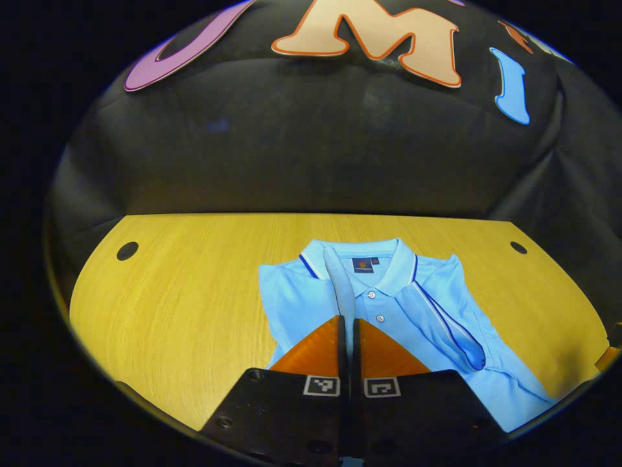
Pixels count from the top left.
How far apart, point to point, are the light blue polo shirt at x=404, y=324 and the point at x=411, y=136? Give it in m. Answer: 0.328
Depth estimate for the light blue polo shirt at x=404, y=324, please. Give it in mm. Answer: 177
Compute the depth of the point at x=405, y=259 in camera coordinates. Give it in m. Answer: 0.252
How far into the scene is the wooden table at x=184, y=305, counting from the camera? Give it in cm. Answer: 18.8
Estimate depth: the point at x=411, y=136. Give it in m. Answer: 0.290
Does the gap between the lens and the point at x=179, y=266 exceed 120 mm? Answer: yes
